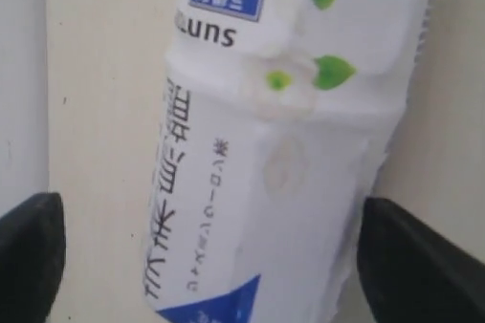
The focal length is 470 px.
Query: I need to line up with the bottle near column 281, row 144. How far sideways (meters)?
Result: Right 0.013 m
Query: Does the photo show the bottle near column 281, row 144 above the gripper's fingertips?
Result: Yes
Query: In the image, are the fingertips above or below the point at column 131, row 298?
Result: Above
